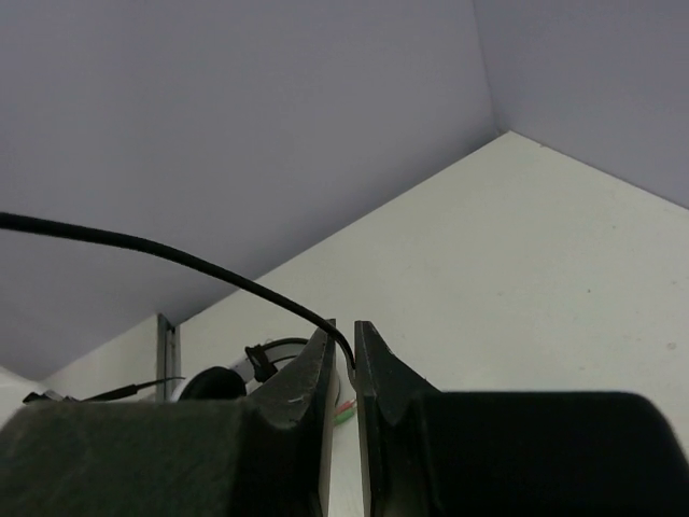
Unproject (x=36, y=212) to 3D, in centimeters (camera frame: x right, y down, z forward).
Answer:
(-45.7, -7.1, 61.0)

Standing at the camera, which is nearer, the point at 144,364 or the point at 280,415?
the point at 280,415

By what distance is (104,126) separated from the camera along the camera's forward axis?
1.906 ft

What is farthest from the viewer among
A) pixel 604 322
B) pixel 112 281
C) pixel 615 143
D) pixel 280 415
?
pixel 112 281

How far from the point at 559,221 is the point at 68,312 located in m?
0.790

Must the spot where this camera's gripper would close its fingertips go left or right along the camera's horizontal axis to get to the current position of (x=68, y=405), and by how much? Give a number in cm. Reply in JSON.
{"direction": "left", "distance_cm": 2.1}

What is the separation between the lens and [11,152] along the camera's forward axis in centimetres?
56.0

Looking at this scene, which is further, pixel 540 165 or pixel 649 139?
pixel 540 165

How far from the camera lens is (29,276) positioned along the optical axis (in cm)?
66.0

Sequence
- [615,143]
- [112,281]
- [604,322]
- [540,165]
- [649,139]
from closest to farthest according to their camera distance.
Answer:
1. [604,322]
2. [649,139]
3. [615,143]
4. [540,165]
5. [112,281]

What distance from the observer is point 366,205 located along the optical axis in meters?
0.798

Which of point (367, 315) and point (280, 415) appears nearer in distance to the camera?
point (280, 415)

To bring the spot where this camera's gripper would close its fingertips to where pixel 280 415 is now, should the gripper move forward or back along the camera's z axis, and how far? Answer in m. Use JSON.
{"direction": "back", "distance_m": 0.080}

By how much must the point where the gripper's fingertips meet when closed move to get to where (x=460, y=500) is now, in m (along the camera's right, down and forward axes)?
(0.011, -0.005, -0.116)

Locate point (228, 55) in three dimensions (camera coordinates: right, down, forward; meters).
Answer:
(-0.170, -0.289, 0.589)

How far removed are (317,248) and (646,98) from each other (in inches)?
19.89

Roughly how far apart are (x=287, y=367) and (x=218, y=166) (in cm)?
62.2

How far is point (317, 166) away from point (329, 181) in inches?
1.49

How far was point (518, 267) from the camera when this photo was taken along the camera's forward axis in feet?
1.772

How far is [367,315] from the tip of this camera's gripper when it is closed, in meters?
0.439

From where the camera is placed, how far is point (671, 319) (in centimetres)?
41.6

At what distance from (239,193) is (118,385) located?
1.205 feet

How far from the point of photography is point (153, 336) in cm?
73.7

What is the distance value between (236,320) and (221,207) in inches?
7.42

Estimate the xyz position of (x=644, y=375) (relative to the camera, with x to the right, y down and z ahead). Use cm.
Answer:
(27.4, 10.6, 39.0)

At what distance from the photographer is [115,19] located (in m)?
0.524

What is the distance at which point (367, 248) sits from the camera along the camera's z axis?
68.9cm
